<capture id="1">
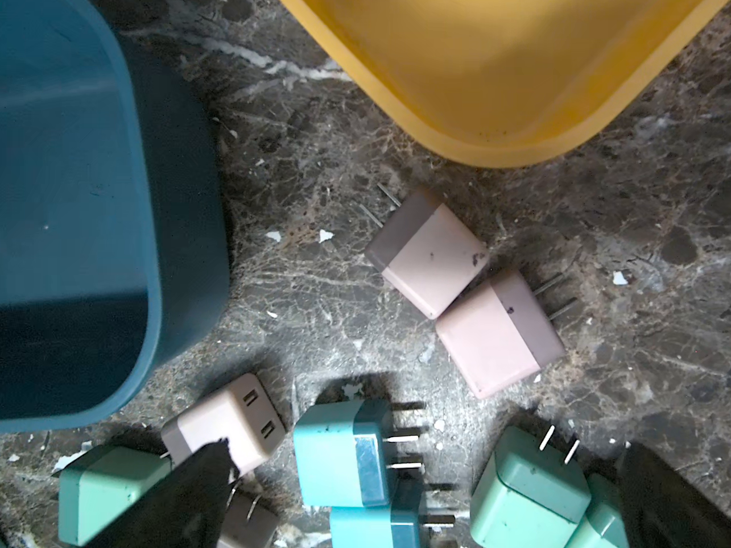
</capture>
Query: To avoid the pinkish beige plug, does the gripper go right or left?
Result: left
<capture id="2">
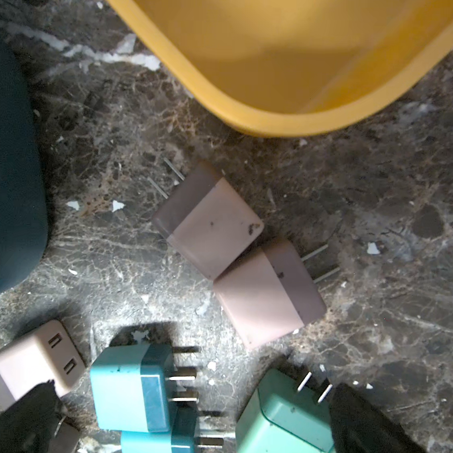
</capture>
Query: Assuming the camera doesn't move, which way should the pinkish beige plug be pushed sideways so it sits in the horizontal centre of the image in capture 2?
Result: right
